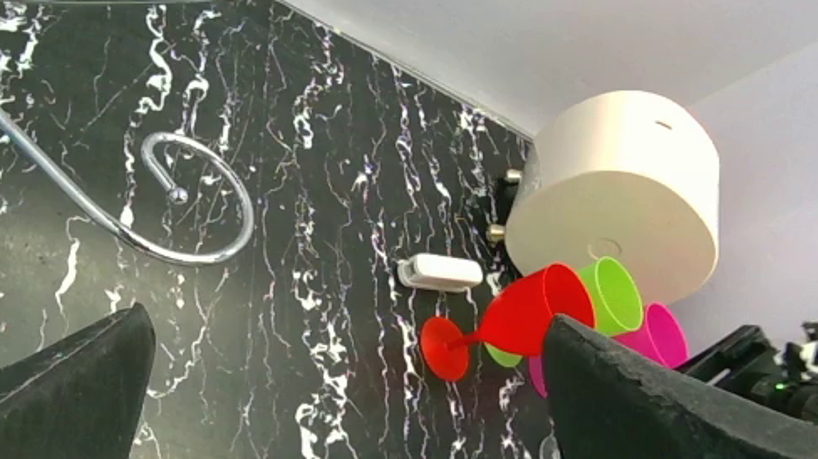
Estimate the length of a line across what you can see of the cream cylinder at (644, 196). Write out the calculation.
True size ≈ 22.4 cm
Edge pixels: (525, 170), (716, 212)
Apparent size = √((716 − 525)² + (212 − 170)²) = 196 px
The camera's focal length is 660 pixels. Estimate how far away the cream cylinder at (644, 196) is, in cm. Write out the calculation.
Depth = focal length × true size ÷ apparent size = 660 × 22.4 ÷ 196 = 75.4 cm
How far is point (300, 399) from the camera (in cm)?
59.3
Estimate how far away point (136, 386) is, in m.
0.142
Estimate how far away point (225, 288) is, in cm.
58.8
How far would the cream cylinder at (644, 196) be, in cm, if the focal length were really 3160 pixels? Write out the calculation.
Depth = focal length × true size ÷ apparent size = 3160 × 22.4 ÷ 196 = 361.1 cm
